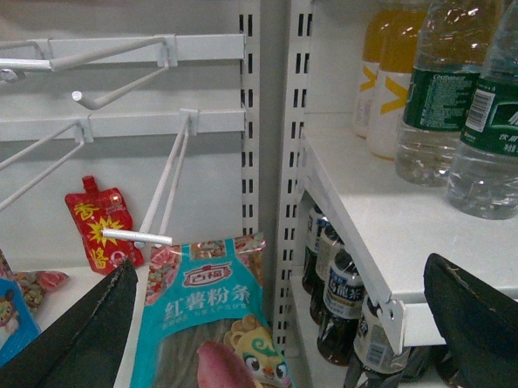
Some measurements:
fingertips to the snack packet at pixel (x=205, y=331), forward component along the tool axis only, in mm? 221 millimeters more.
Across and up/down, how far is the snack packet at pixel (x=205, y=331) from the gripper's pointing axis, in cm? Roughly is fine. The gripper should go 6 centimeters to the left and 30 centimeters down.
